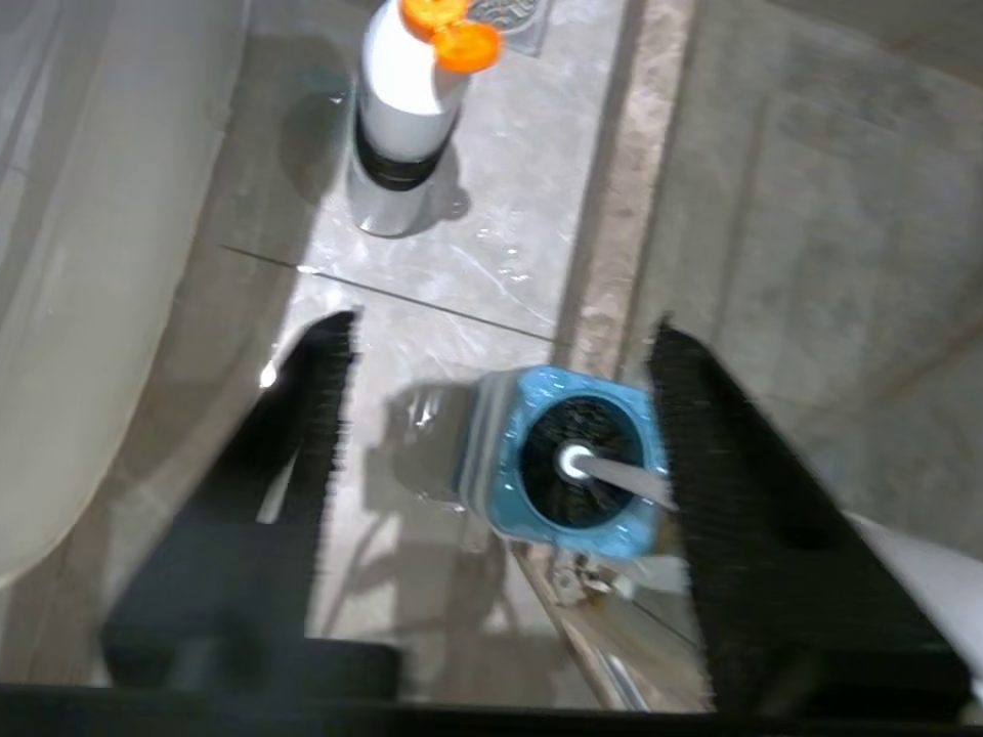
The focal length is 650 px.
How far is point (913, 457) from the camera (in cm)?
60.3
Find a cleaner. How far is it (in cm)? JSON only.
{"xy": [428, 47], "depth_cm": 30.8}
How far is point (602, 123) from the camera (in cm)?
60.7
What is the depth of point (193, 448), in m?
0.54
